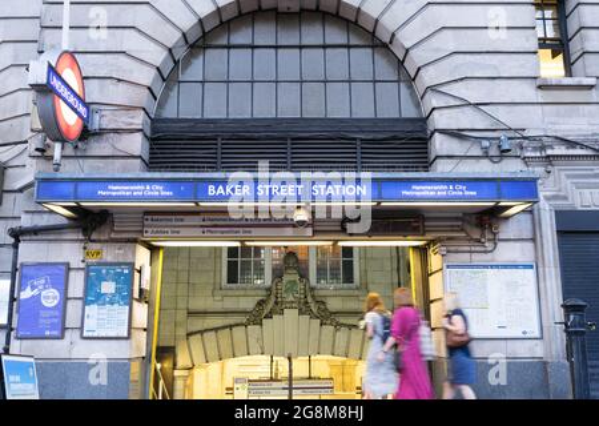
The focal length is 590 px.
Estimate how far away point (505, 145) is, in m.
11.44
